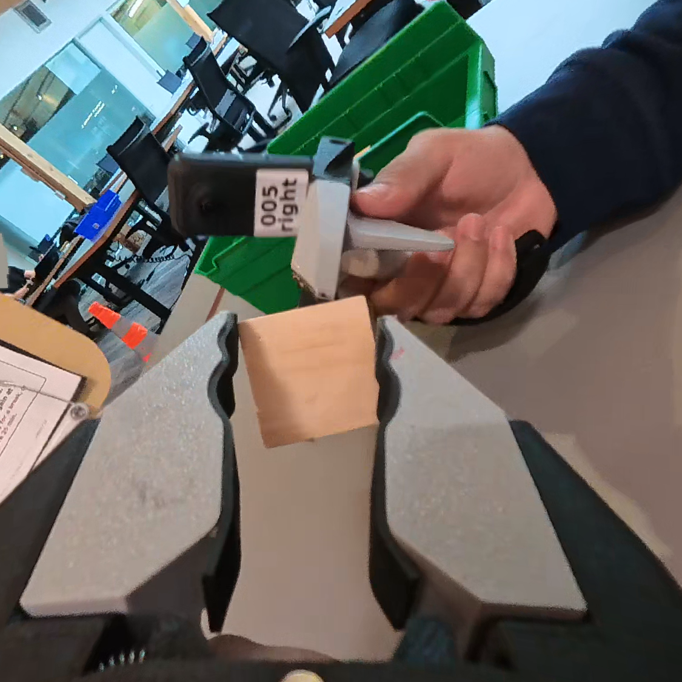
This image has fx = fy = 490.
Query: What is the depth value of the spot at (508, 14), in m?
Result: around 0.62 m
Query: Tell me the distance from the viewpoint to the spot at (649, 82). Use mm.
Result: around 267 mm
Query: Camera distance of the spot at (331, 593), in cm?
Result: around 28 cm
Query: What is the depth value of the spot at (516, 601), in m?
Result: around 0.06 m
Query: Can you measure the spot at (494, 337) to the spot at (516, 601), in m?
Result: around 0.27 m
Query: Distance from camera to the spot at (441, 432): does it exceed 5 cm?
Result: yes
